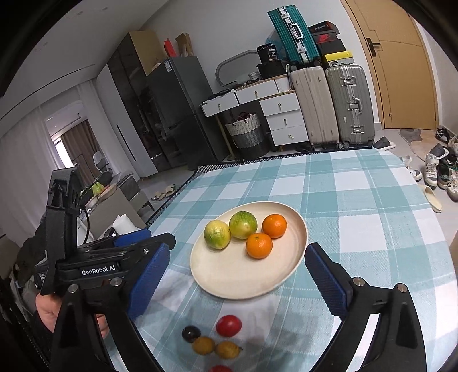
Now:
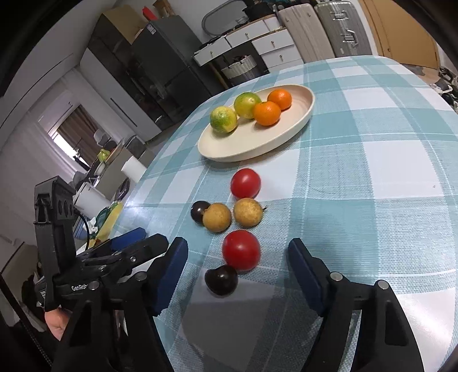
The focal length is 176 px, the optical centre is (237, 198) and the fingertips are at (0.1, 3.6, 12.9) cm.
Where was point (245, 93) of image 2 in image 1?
[242, 213]
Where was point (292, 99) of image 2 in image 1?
[287, 225]
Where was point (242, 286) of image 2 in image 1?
out of view
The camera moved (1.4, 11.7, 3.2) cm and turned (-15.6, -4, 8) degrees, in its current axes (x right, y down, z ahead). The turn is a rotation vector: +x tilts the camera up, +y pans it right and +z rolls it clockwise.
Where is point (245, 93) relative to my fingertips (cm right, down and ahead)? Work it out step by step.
In image 1: (242, 213)
Lens distortion: too large to triangulate
Depth by eye ≈ 25.1 cm
Right of the camera ≈ 1.4 cm
Down from the camera ≈ -17.1 cm
Offset = (right, down, depth) - fingertips = (1.4, -17.1, 25.1) - (0.1, 3.6, 12.9) = (1.3, -20.7, 12.2) cm
Between the fingers? no
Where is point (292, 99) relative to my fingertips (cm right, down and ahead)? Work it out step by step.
In image 1: (287, 225)
Lens distortion: too large to triangulate
Depth by eye ≈ 24.9 cm
Right of the camera ≈ 9.3 cm
Down from the camera ≈ -16.4 cm
Offset = (right, down, depth) - fingertips = (9.3, -16.4, 24.9) - (0.1, 3.6, 12.9) = (9.2, -20.0, 12.0) cm
Between the fingers? no
